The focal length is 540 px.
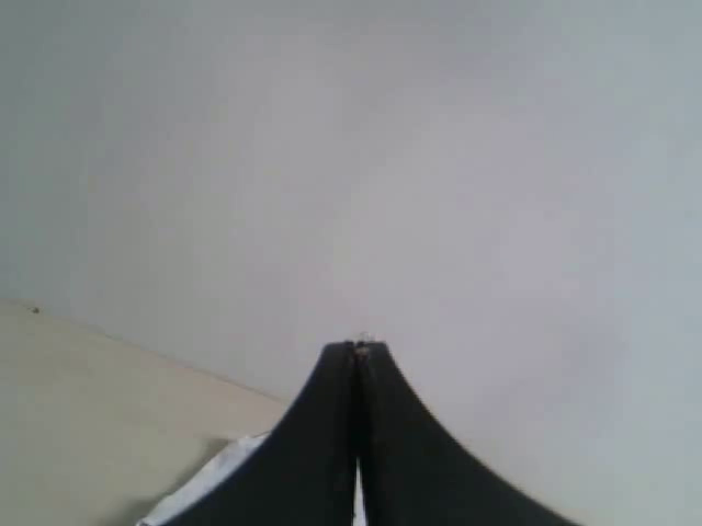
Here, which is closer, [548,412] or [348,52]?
[348,52]

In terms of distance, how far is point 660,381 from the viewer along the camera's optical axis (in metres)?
0.730

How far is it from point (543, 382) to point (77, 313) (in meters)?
0.604

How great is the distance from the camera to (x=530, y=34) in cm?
59.8

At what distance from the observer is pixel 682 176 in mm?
649

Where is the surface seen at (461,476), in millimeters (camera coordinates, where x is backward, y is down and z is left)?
(-68, 30, -14)

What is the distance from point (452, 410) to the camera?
732 millimetres

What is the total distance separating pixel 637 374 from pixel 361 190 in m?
0.447

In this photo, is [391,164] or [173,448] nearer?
[173,448]

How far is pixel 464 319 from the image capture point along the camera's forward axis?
2.291ft

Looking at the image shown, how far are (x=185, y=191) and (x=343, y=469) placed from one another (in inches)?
23.57

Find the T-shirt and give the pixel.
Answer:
(207, 483)

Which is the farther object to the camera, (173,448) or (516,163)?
(516,163)

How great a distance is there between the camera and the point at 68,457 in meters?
0.457

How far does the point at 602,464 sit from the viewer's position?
0.761 m

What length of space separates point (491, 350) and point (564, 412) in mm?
140

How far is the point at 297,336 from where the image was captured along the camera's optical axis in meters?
0.695

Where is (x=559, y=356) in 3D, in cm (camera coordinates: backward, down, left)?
(-71.6, 15.5, -27.8)
